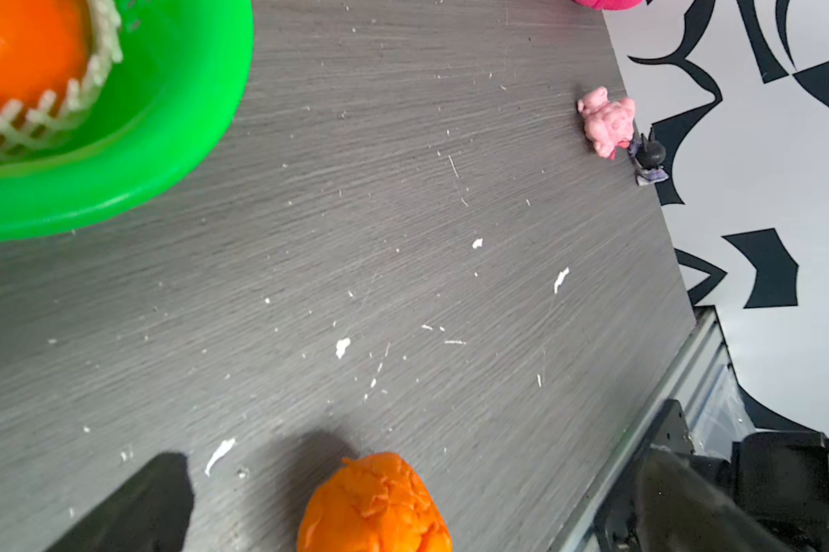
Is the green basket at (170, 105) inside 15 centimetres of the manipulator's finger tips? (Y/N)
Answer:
Y
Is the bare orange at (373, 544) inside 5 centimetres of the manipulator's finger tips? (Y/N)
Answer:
N
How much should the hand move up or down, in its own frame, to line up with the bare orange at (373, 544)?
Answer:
down: 10.2 centimetres
